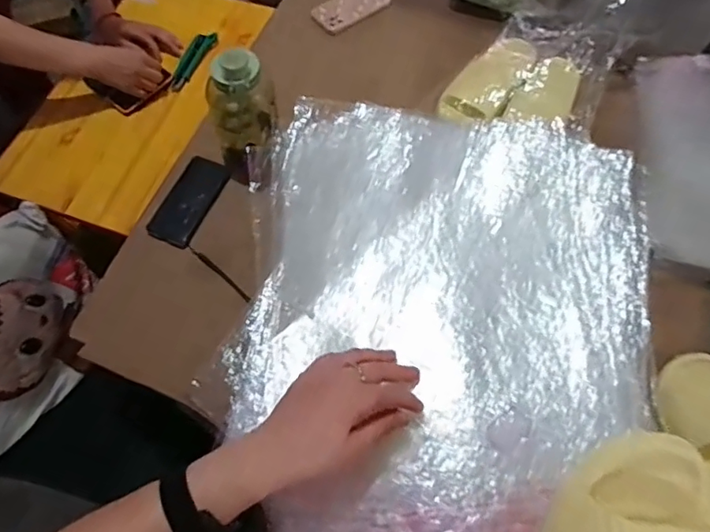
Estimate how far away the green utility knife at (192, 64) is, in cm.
109.9
